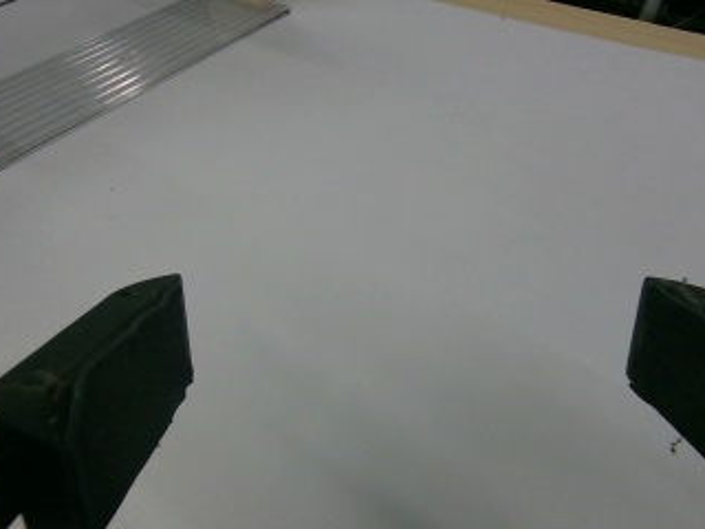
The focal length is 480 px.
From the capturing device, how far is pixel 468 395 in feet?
0.545

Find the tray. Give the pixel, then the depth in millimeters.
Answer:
(84, 65), 337 millimeters

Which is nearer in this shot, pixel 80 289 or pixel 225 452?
pixel 225 452

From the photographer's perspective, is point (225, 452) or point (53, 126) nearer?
point (225, 452)

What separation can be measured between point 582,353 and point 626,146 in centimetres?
13.5

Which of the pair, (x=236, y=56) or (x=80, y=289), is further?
(x=236, y=56)

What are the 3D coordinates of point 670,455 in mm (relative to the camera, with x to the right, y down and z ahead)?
(101, 61, 149)

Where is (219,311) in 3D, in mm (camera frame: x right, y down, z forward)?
(-54, 19, 196)

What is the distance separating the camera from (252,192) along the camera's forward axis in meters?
0.241

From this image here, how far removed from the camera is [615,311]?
7.19 inches

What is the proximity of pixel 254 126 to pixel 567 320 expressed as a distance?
0.650ft

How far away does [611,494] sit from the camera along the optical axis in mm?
143

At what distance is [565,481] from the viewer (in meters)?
0.146

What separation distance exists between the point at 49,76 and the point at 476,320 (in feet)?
1.087

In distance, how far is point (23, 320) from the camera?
199 millimetres

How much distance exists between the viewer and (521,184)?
0.234 meters

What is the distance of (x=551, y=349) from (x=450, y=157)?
0.386 feet

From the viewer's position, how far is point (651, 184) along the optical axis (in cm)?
22.8
